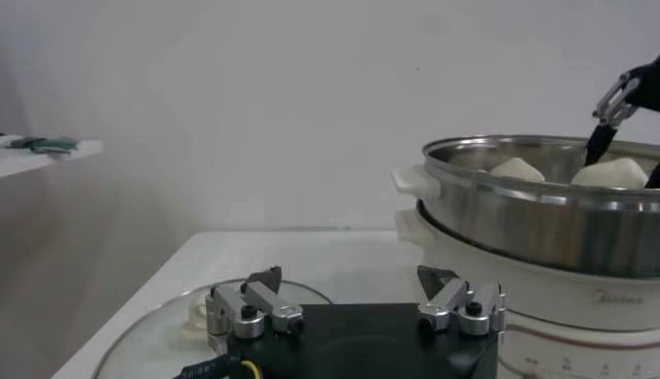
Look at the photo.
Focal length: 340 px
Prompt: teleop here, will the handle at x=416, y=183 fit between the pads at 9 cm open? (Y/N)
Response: Y.

